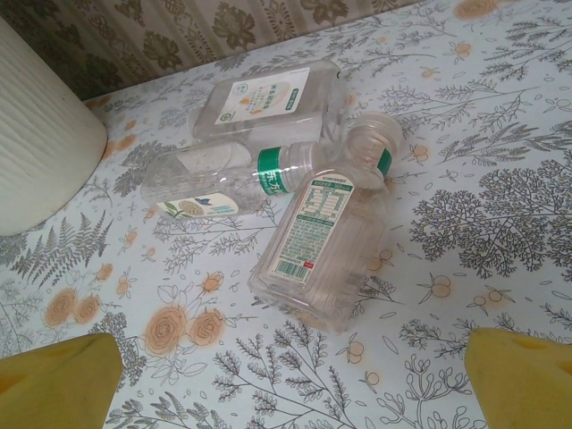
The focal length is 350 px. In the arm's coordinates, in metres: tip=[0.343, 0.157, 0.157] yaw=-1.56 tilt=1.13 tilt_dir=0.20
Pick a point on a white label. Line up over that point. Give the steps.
White label: at (328, 192)
Going straight down, the gripper lands at: (388, 415)
Gap right in the image ≈ -0.005 m
Gap up in the image ≈ 0.119 m
Image right, in the arm's axes = (cos(yaw), sin(yaw)) = (cos(-1.56), sin(-1.56)) = (0.011, -1.000)
Image up, in the arm's axes = (-sin(yaw), cos(yaw)) = (1.000, 0.011)
Move = gap right · image right + gap up · image up = -0.005 · (0.011, -1.000) + 0.119 · (1.000, 0.011) = (0.119, 0.006) m
New position = tip + move = (0.343, 0.157) + (0.119, 0.006) = (0.462, 0.163) m
Distance to move = √(0.119² + 0.006²) = 0.119 m
Lined up already (within 0.02 m)? 0.119 ≥ 0.02, so no
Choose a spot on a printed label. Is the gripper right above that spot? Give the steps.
Printed label: at (213, 205)
Going straight down, the gripper lands at: (388, 415)
Gap right in the image ≈ -0.112 m
Gap up in the image ≈ 0.162 m
Image right, in the arm's axes = (cos(yaw), sin(yaw)) = (cos(-1.56), sin(-1.56)) = (0.011, -1.000)
Image up, in the arm's axes = (-sin(yaw), cos(yaw)) = (1.000, 0.011)
Move = gap right · image right + gap up · image up = -0.112 · (0.011, -1.000) + 0.162 · (1.000, 0.011) = (0.161, 0.114) m
New position = tip + move = (0.343, 0.157) + (0.161, 0.114) = (0.504, 0.271) m
Distance to move = √(0.161² + 0.114²) = 0.197 m
Lined up (within 0.02 m)? 0.197 ≥ 0.02, so no
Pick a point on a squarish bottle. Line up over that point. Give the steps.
Squarish bottle: at (310, 272)
Going straight down, the gripper lands at: (388, 415)
Gap right in the image ≈ -0.021 m
Gap up in the image ≈ 0.067 m
Image right, in the arm's axes = (cos(yaw), sin(yaw)) = (cos(-1.56), sin(-1.56)) = (0.011, -1.000)
Image up, in the arm's axes = (-sin(yaw), cos(yaw)) = (1.000, 0.011)
Move = gap right · image right + gap up · image up = -0.021 · (0.011, -1.000) + 0.067 · (1.000, 0.011) = (0.067, 0.022) m
New position = tip + move = (0.343, 0.157) + (0.067, 0.022) = (0.410, 0.179) m
Distance to move = √(0.067² + 0.022²) = 0.071 m
Lined up already (within 0.02 m)? 0.071 ≥ 0.02, so no
